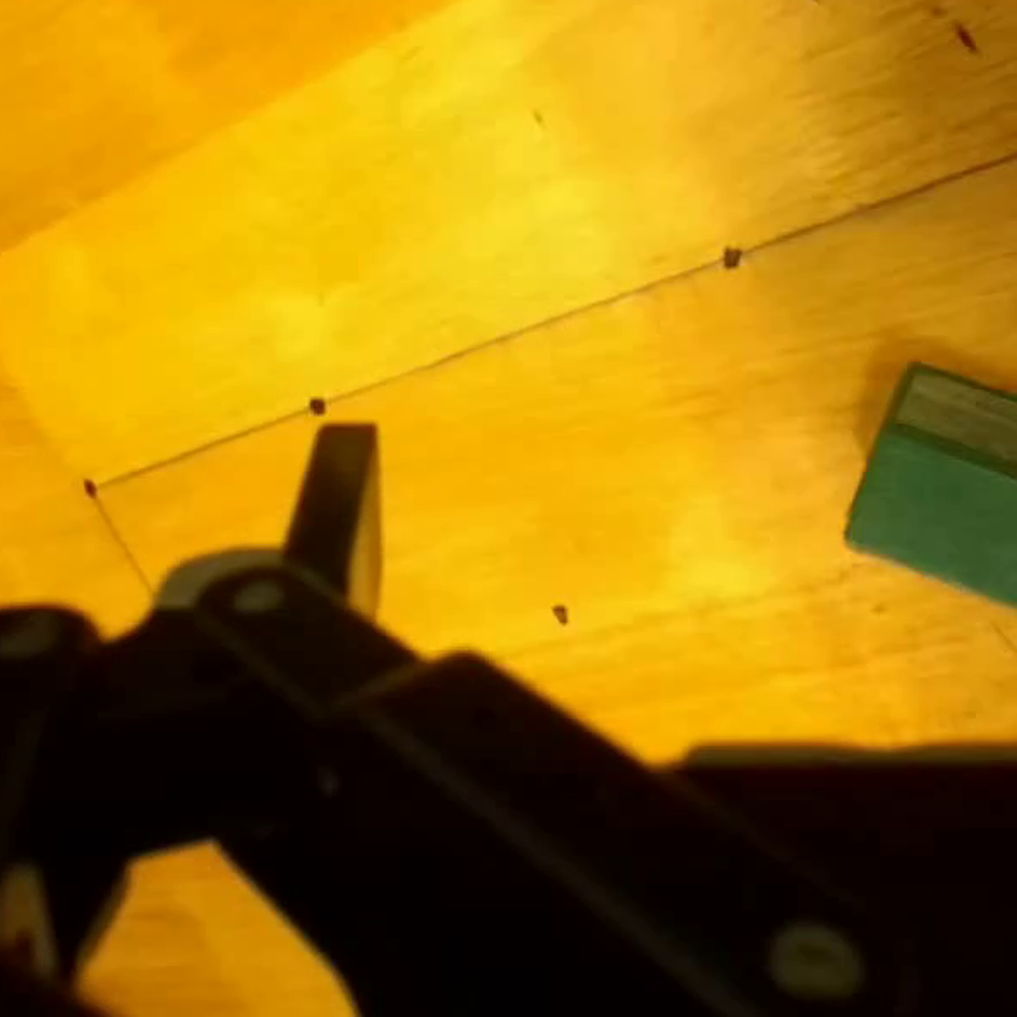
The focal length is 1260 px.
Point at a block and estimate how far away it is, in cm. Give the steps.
Position in the image: (964, 482)
Edge pixels: (941, 581), (1004, 392)
Apparent size = √((1004 − 941)² + (581 − 392)²) = 199 px
Real size ≈ 4.3 cm
Distance = focal length × real size / apparent size = 1260 × 4.3 / 199 = 27.2 cm
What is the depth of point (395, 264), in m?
0.335
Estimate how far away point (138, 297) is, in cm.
38.0
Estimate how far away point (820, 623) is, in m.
0.319
